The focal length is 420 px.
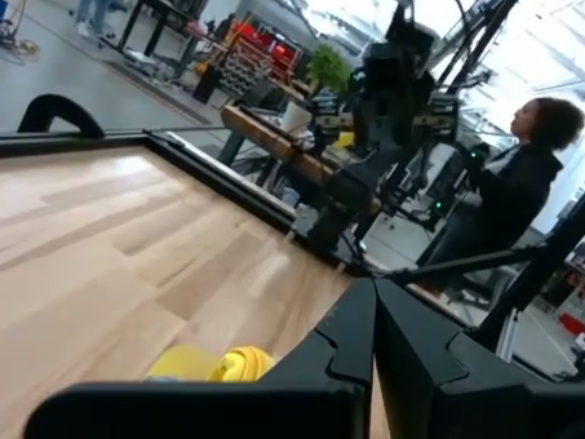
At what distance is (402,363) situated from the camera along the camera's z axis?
0.073 m

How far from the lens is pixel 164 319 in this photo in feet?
1.199

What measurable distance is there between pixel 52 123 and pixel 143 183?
0.195m

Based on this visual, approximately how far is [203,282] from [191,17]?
15.800 feet

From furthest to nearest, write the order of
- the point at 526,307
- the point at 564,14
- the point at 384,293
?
the point at 564,14 → the point at 526,307 → the point at 384,293

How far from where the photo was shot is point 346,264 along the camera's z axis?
0.714 m

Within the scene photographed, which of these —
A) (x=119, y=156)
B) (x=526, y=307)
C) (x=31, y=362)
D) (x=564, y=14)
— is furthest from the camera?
(x=564, y=14)

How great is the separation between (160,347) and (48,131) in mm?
433

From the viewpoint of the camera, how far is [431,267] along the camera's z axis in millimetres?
726

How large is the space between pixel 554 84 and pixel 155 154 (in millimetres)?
4707

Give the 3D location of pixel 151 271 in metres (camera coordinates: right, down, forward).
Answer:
(-0.133, 0.050, 0.416)

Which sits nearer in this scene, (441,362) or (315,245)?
(441,362)

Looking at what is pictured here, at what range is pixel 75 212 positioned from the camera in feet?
1.435

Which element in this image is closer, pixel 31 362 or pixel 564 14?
pixel 31 362

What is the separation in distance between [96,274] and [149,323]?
2.58 inches

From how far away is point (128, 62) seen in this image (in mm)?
4834

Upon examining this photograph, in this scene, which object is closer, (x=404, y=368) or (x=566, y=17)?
(x=404, y=368)

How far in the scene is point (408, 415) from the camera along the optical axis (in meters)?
0.070

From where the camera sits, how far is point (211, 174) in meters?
0.731

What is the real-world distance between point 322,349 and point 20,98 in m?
3.369

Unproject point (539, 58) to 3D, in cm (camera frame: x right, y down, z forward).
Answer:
(255.7, -167.3, 406.9)

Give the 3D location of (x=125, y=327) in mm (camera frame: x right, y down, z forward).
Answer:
(-126, 83, 335)

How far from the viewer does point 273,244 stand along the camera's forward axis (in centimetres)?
63.2
